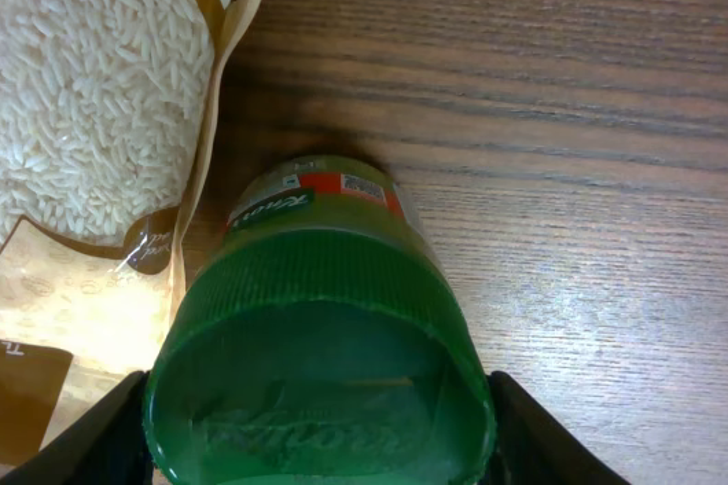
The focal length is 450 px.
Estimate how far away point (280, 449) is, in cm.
8.4
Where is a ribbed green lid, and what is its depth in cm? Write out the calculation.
Pixel: (317, 382)
Edges: (160, 357), (475, 357)
Size in pixels = 475 - 160 = 315 px
True size ≈ 5.4 cm
Distance = focal length × true size / size in pixels = 450 × 5.4 / 315 = 7.7 cm
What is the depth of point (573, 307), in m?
0.16
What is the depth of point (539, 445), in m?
0.07
